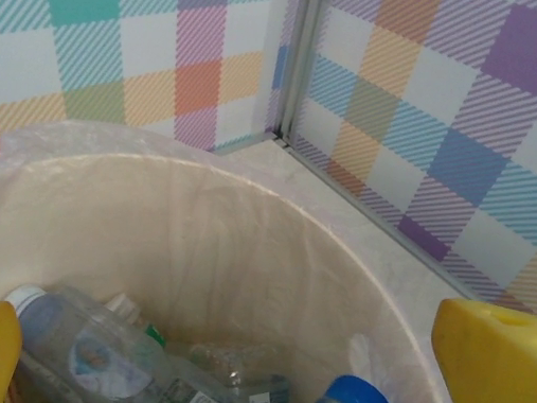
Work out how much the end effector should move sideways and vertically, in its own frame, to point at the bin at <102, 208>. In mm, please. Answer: The sideways and vertical offset from the gripper's axis to the bin at <102, 208> is 77 millimeters left and 68 millimeters down.
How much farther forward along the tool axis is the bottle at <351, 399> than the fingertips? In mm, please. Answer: The bottle at <351, 399> lies ahead of the gripper tips, along the gripper axis, by 51 millimeters.
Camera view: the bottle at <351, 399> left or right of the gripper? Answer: Aligning the TCP with the bottle at <351, 399> requires a shift to the right.
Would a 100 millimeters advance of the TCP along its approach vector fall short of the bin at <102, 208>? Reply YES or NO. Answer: YES
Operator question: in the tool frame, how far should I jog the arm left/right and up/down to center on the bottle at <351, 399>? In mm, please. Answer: To center the bottle at <351, 399> on the tool axis, the gripper moves 57 millimeters right and 101 millimeters down.
